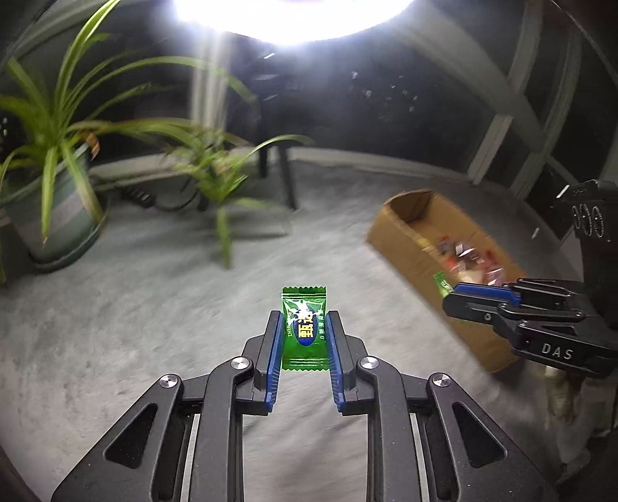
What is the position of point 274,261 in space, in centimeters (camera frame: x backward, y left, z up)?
(-25.7, 3.2, -0.5)

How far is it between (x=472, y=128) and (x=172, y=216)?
0.86 metres

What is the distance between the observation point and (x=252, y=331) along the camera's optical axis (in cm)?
19.6

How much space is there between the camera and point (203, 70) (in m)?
0.23

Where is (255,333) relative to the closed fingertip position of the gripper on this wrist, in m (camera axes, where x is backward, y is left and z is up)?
(-0.066, 0.042, -0.032)

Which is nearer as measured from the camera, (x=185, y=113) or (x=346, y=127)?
(x=185, y=113)

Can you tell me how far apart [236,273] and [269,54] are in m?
0.23

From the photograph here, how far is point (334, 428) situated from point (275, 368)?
0.12 meters

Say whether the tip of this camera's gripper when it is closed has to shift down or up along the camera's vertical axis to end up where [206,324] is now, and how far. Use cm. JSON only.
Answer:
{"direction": "down", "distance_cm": 2.5}

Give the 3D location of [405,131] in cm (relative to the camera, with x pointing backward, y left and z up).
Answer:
(-50.1, -25.3, 31.3)

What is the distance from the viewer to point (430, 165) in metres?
0.62

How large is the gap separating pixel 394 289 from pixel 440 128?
0.55 meters

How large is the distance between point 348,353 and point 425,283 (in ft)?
0.67

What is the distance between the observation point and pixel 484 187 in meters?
0.77

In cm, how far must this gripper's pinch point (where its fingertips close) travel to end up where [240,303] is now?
10.1

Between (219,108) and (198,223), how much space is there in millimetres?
178

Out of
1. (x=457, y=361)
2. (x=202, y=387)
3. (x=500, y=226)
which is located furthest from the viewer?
(x=500, y=226)

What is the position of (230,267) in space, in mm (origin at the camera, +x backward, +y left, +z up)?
(-237, 77, -12)

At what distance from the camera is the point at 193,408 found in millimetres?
61

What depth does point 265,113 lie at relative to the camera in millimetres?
222

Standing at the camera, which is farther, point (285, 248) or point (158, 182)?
point (158, 182)

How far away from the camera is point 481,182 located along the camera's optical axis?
76.0 centimetres

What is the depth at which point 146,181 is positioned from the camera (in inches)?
12.02

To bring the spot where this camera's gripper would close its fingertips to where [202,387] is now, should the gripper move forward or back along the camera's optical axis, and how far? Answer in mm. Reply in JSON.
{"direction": "back", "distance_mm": 64}

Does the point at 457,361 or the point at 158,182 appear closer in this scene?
the point at 457,361

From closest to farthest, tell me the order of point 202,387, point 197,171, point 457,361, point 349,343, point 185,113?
point 202,387
point 349,343
point 197,171
point 457,361
point 185,113

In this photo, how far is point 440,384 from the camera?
60 mm
